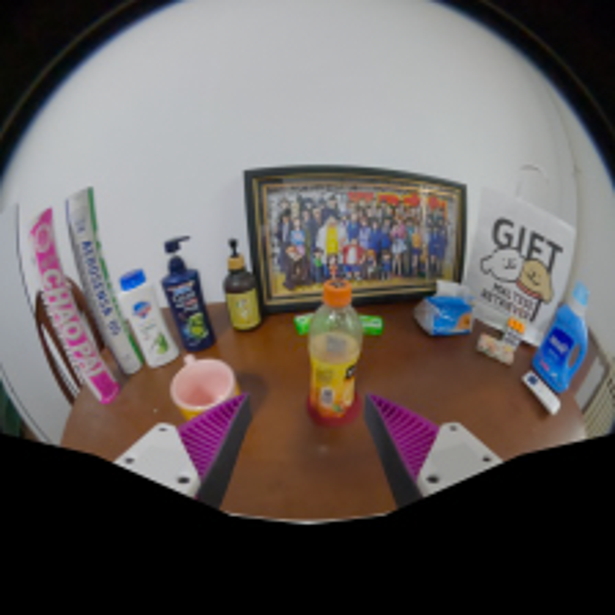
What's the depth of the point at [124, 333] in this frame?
0.379 m

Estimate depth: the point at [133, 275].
0.348 m

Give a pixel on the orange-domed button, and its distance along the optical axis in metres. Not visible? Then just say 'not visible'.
not visible

